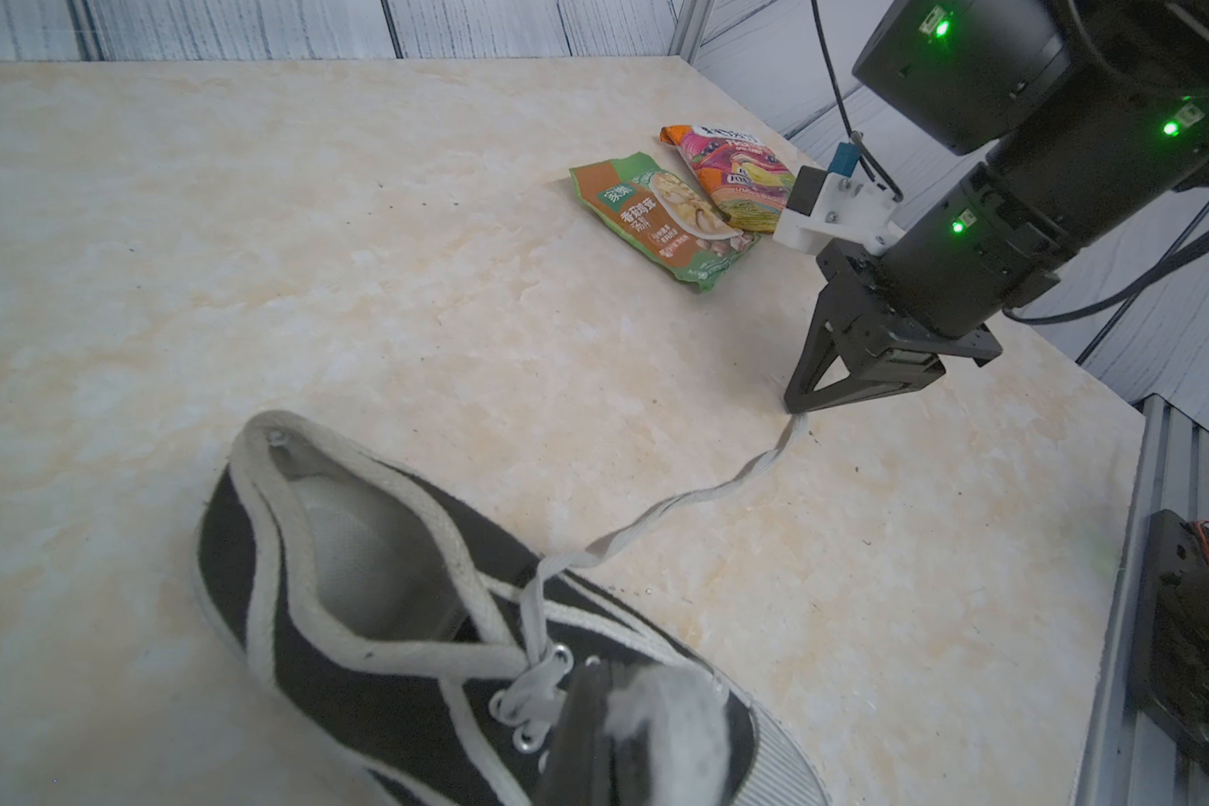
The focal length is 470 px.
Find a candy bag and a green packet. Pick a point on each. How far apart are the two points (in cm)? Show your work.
Candy bag: at (743, 177), depth: about 43.1 cm
Green packet: at (642, 197), depth: about 38.9 cm
Gap in the image plane: about 10.4 cm
Depth gap = 43.1 - 38.9 = 4.2 cm
Straight-line distance = sqrt(gap in the image plane^2 + depth gap^2) = sqrt(10.4^2 + 4.2^2) = 11.2 cm
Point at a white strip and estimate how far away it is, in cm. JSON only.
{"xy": [480, 752], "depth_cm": 11.1}
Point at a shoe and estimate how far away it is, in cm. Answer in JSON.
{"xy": [438, 677], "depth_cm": 11.1}
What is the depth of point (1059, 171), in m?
0.182
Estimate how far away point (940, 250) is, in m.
0.213
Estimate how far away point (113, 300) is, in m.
0.222
